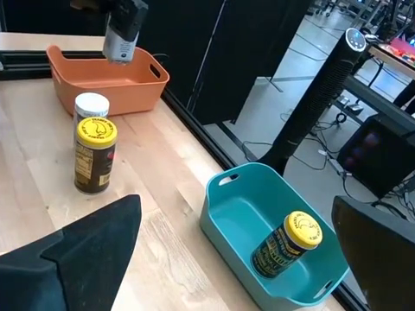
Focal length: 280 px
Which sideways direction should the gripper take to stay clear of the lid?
Right

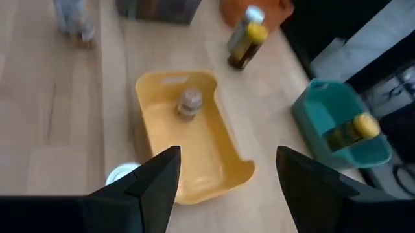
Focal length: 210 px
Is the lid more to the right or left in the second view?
Right

